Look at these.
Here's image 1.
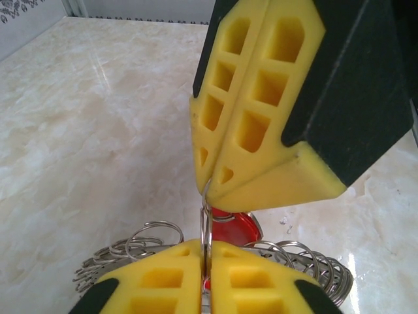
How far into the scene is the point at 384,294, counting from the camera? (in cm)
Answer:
21
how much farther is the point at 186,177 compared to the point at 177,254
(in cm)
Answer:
21
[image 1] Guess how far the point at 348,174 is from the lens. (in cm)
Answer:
7
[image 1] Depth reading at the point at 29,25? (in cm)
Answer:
58
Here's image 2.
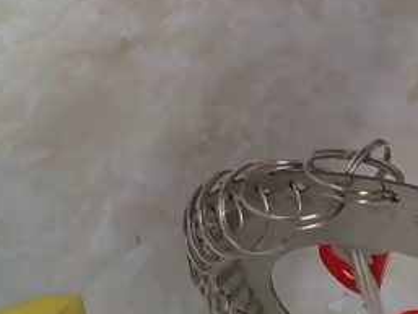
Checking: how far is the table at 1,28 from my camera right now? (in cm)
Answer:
39
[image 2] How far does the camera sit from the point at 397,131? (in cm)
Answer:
32
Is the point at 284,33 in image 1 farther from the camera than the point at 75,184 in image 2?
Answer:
Nope.
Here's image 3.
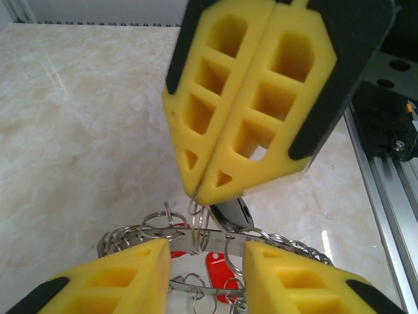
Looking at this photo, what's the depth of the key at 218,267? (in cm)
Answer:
24
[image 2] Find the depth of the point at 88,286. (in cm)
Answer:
29
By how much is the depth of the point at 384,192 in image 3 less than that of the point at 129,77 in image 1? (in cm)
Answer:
15
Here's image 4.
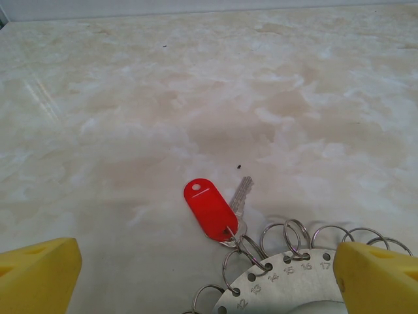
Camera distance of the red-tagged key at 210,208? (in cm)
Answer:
17
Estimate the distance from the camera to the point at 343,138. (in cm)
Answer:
20
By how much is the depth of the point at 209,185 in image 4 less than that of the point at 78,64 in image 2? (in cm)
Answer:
19
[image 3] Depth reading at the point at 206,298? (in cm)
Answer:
23
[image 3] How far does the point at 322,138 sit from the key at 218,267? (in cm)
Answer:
21
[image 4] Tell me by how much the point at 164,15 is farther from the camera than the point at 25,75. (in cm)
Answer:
8
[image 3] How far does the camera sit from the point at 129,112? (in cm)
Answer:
39
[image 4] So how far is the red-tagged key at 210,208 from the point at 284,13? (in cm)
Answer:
31
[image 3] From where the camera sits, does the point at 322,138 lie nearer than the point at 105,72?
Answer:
Yep.
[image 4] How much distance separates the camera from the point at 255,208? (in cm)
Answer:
17
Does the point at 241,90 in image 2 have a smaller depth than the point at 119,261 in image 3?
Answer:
Nope.
